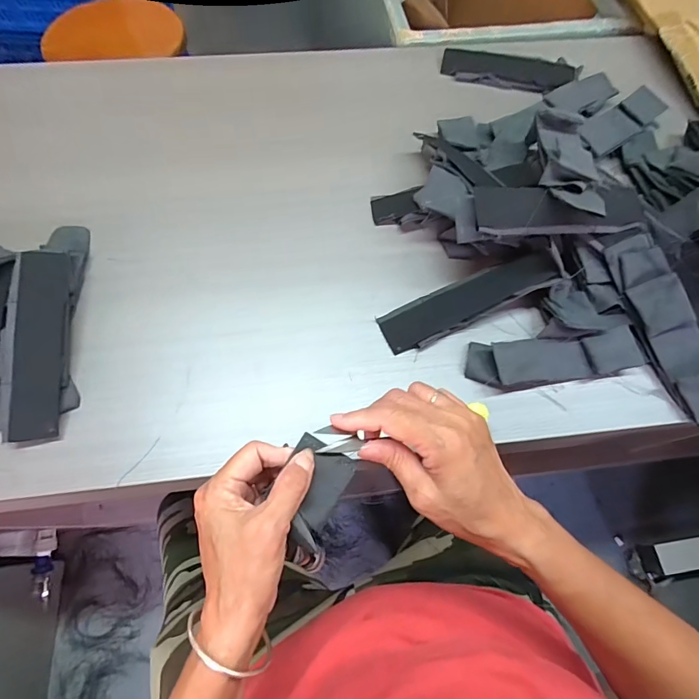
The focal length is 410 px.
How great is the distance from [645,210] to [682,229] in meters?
0.044

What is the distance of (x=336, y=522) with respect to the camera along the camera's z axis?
1.060 m

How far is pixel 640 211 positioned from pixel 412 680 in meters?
0.478

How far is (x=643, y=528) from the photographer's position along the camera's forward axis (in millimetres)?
1034

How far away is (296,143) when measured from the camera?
500 millimetres

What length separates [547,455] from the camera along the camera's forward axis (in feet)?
3.547

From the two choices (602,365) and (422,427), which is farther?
(602,365)

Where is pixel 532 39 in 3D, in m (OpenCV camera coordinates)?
(0.276, -0.468, 0.623)

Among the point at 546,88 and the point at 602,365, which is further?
the point at 546,88

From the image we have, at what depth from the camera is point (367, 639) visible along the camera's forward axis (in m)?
0.308

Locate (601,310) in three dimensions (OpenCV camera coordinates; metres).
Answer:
(0.262, -0.040, 0.430)

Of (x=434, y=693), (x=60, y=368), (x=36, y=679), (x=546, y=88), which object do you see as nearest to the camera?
(x=434, y=693)

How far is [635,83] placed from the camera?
21.72 inches

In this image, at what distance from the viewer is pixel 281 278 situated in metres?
0.515

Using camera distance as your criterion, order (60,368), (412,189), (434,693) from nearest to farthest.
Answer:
(434,693) → (60,368) → (412,189)

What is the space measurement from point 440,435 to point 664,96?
61.3cm

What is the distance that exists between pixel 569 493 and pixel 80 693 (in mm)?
1230

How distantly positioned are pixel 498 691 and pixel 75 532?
1.111 metres

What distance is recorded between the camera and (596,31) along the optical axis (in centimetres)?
64.4

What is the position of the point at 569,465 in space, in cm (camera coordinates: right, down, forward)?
(56.7, 29.8, 106.2)

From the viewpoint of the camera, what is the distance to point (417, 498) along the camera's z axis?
0.268m

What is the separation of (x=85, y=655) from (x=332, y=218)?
1099 mm

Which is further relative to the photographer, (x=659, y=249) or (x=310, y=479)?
(x=659, y=249)
